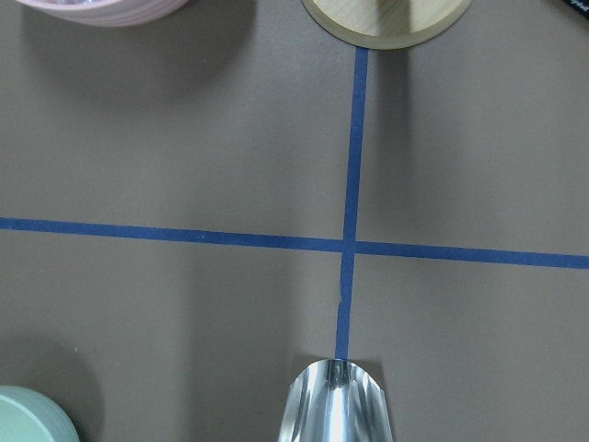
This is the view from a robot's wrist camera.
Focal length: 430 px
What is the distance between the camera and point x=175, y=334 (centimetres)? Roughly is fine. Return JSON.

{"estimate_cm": 35}

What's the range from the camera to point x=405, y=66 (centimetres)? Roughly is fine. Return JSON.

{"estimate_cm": 33}

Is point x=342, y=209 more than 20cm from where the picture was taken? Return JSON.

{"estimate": true}

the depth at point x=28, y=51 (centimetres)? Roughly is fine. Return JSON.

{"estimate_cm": 36}

